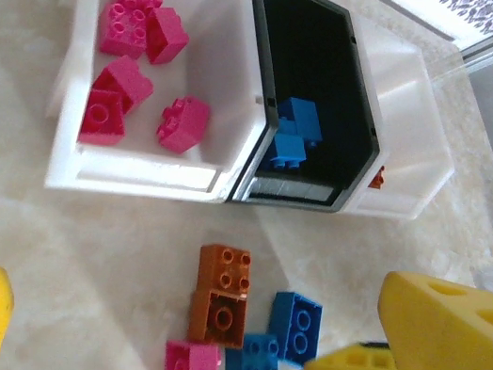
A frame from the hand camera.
Sorting the magenta-pink brick seen at column 181, row 132 and the orange-brown brick seen at column 224, row 265 by pixel row counted from the top, largest first, which ends up first in the list: the magenta-pink brick seen at column 181, row 132 or the orange-brown brick seen at column 224, row 265?
A) the orange-brown brick B) the magenta-pink brick
Answer: A
Treating the image as a 2D array with row 0 at the bottom, is the blue brick seen at column 295, row 315 in a higher-numbered row than the magenta-pink brick seen at column 181, row 132?
A) yes B) no
Answer: B
If the photo were rotated 180 degrees, which side of the blue brick seen at column 295, row 315 would the magenta-pink brick seen at column 181, row 132 be on, right or left?
A) right B) left
Answer: A
If the blue brick seen at column 295, row 315 were moved to the opposite side of the gripper, would it then be to the right of the gripper from the camera's view?
A) yes B) no
Answer: B
